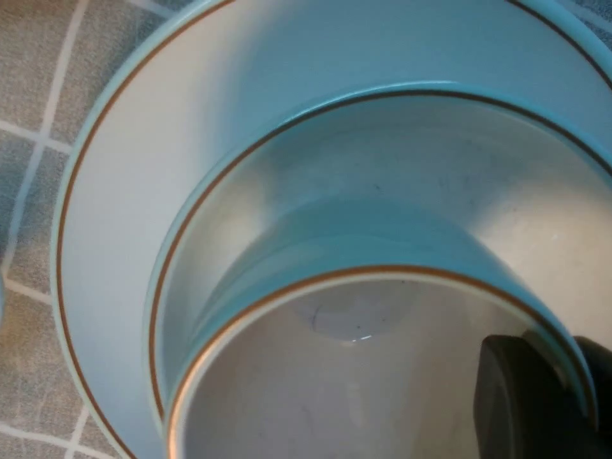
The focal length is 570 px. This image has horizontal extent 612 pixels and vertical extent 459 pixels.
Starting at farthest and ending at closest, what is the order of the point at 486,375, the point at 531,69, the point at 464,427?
the point at 531,69 > the point at 464,427 > the point at 486,375

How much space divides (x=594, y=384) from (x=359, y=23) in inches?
3.91

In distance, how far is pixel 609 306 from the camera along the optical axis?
0.17 metres

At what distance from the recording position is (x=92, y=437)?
0.600ft

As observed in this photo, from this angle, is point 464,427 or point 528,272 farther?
point 528,272

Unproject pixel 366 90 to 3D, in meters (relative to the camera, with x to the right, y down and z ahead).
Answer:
(0.016, -0.036, 0.150)

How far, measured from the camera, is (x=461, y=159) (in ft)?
0.51

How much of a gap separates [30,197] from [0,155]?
14 millimetres

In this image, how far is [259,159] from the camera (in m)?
0.16

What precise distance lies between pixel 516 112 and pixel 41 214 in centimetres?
13.4

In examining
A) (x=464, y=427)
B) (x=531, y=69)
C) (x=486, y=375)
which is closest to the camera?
(x=486, y=375)

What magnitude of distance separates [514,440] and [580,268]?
92mm

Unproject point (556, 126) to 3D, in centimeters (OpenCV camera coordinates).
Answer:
(6.7, -2.8, 15.5)

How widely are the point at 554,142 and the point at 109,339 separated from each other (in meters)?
0.14

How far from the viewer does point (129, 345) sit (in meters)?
0.17

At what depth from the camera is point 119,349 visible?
166 millimetres

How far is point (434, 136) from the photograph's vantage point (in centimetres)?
15.4

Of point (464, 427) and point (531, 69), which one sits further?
point (531, 69)

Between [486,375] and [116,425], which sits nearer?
[486,375]

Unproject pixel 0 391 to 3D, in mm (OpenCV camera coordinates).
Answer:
(-94, 50, 178)

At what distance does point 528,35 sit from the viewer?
148 mm

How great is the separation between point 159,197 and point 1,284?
0.05m

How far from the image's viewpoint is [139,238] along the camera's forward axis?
164 millimetres
